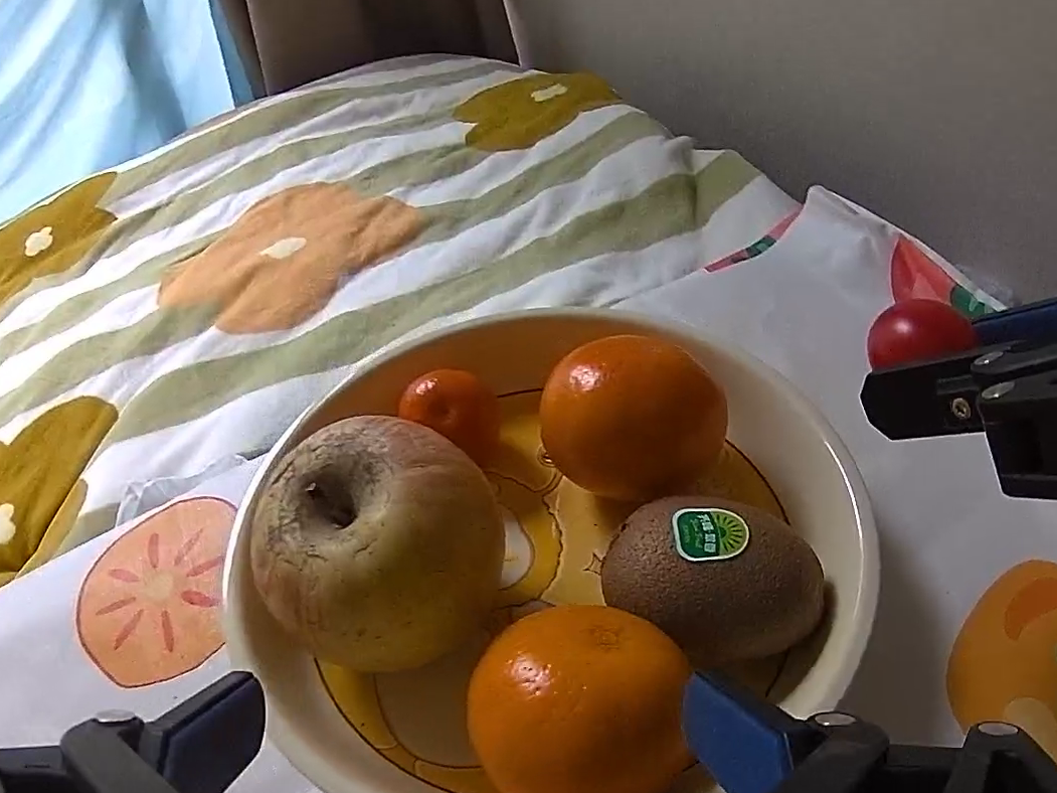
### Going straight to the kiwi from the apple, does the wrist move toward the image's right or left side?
Right

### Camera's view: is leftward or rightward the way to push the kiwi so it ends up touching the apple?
Leftward

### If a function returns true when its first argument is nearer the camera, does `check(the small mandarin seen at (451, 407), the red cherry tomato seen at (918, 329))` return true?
No

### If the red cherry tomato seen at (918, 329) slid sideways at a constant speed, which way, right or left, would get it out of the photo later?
Left

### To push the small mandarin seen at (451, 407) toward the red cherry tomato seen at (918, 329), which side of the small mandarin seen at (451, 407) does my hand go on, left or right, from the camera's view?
Left

